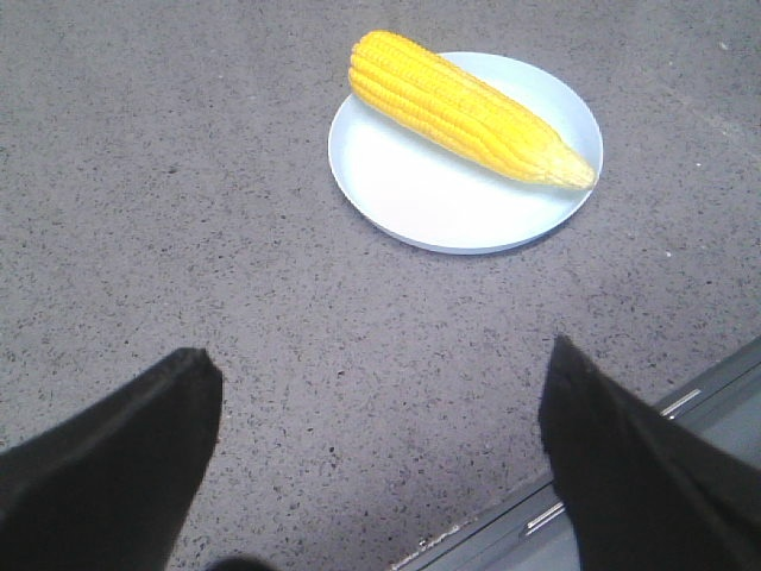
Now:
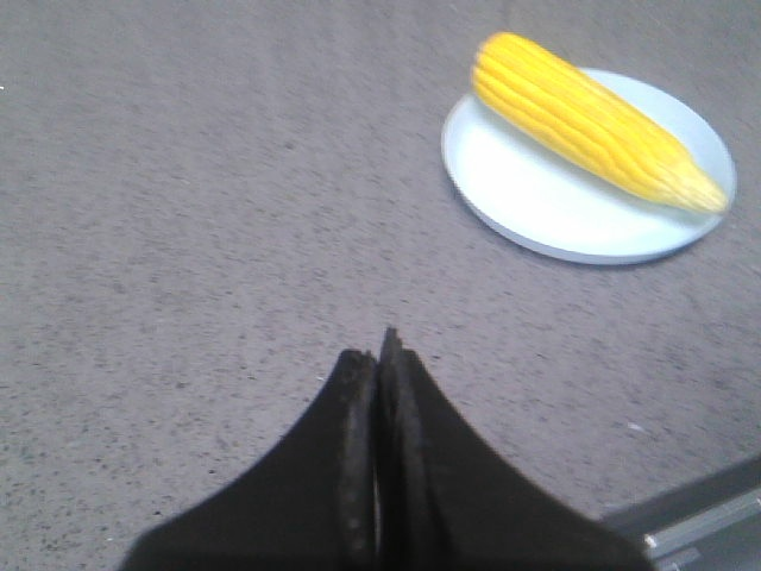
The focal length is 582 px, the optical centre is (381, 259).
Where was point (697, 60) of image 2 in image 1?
[567, 24]
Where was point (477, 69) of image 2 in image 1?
[352, 70]
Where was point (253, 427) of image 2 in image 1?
hidden
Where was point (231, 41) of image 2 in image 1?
[99, 60]
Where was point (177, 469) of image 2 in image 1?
hidden
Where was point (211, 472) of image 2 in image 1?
hidden
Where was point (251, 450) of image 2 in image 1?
hidden
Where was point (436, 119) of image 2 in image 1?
[320, 121]
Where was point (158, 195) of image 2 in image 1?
[41, 245]
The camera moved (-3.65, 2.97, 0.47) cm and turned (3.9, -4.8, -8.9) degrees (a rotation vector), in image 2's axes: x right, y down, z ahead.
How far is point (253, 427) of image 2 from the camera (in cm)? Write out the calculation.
Match in image 1: hidden, so can't triangulate
Estimated depth ~ 29.1 cm
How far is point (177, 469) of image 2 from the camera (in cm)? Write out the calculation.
Match in image 1: hidden, so can't triangulate
Estimated depth ~ 27.9 cm
